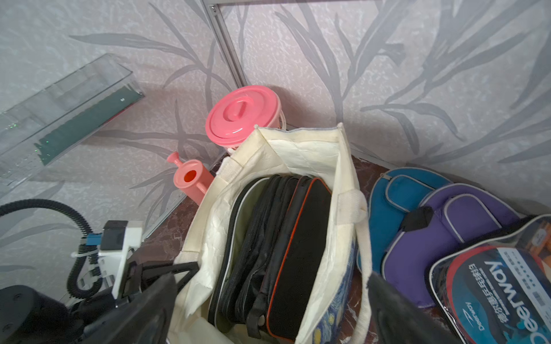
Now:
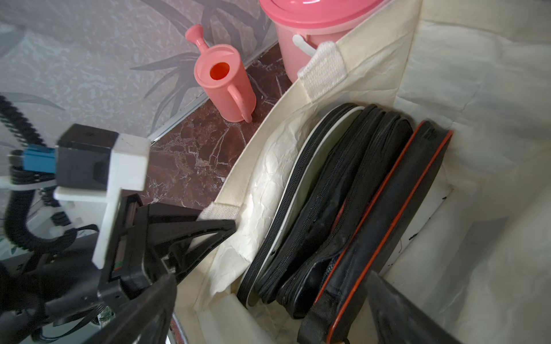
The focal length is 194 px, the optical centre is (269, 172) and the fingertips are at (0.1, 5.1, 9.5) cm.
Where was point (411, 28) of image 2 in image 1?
[264, 142]
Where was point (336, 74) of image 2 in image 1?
[236, 168]
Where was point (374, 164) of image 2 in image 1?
[277, 206]
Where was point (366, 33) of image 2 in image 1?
[244, 149]
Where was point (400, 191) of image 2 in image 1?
[293, 217]
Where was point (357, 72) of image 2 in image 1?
[248, 164]
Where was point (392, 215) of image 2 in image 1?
[289, 231]
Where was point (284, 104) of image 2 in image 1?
[213, 188]
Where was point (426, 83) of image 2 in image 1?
[289, 160]
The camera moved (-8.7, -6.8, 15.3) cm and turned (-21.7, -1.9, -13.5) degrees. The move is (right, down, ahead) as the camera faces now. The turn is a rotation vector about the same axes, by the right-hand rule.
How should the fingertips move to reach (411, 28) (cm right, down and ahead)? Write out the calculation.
Match in image 1: (264, 142)
Lens distortion: small
With the camera's turn undone = (264, 142) rotated by (21.7, 1.9, 13.5) degrees = (288, 59)
Disparity in x = 288 - 411 = -123 px
Pixels from centre = 288 - 269 = 19 px
Depth = (focal length * move right - pixels from centre * move ahead) / disparity = (194 * (-8.7) - 19 * 15.3) / (-123) = (-1687.8 - 290.7) / (-123) = -1978.5 / (-123) = 16.1 cm
Right of the camera: about 11.9 cm
Down from the camera: about -11.2 cm
From the fingertips = (right, down, depth) - fingertips = (11.9, -11.2, 16.1) - (0.1, 5.1, 9.5) = (11.8, -16.3, 6.6) cm
Is that point where the fingertips would close? no
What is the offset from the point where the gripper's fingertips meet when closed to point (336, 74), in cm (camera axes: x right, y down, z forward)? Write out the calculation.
Match in image 1: (236, 168)
Lens distortion: small
With the camera's turn undone = (236, 168) rotated by (21.7, 1.9, 13.5) degrees = (251, 83)
Disparity in x = 251 - 336 = -85 px
Pixels from centre = 251 - 269 = -18 px
Depth = (focal length * move right - pixels from centre * move ahead) / disparity = (194 * (-8.7) - (-18) * 15.3) / (-85) = (-1687.8 - (-275.4)) / (-85) = -1412.4 / (-85) = 16.6 cm
Right of the camera: about 5.8 cm
Down from the camera: about -7.9 cm
From the fingertips = (right, down, depth) - fingertips = (5.8, -7.9, 16.6) - (0.1, 5.1, 9.5) = (5.7, -13.0, 7.1) cm
Is that point where the fingertips would close? no
